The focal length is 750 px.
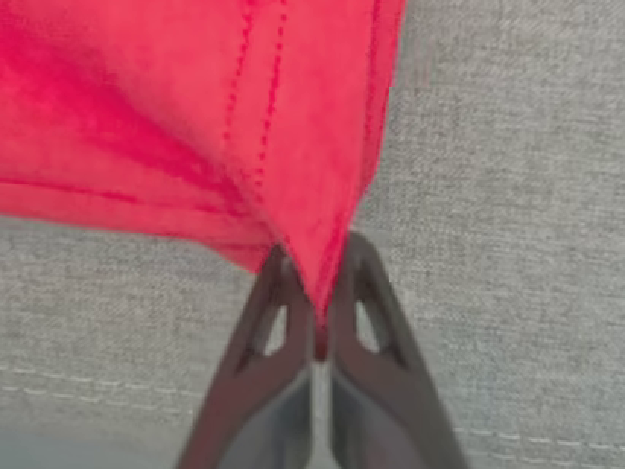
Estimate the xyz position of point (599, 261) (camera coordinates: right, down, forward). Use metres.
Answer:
(0.056, 0.005, 0.149)

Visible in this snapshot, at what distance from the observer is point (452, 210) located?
0.15 metres

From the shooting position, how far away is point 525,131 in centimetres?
14.5

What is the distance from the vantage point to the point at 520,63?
0.470 ft

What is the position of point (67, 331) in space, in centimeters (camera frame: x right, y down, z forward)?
(-5.2, 2.1, 16.0)

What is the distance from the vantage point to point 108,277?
6.08 inches

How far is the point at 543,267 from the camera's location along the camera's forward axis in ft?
0.49

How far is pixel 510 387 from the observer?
6.14 inches

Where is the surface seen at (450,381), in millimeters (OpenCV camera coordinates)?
(28, 30, 156)

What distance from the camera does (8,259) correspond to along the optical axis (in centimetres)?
15.6

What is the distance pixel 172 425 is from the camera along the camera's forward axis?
0.537ft

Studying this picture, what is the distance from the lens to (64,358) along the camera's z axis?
6.39 inches
